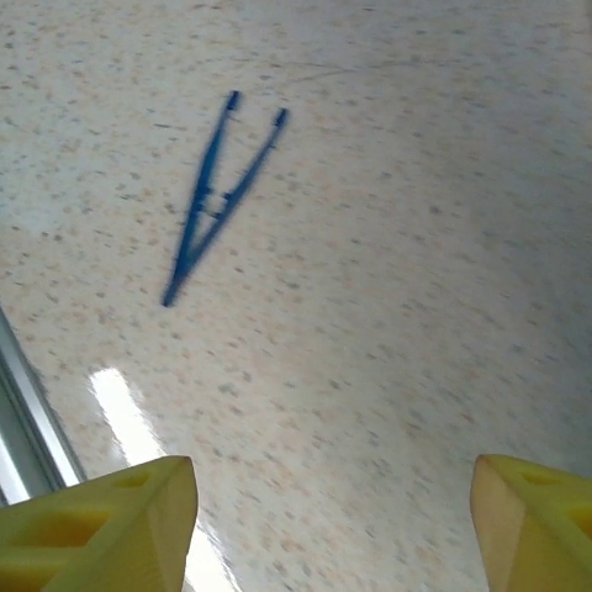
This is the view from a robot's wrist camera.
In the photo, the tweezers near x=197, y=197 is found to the left of the gripper.
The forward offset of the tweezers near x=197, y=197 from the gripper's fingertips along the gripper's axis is 15.4 centimeters.
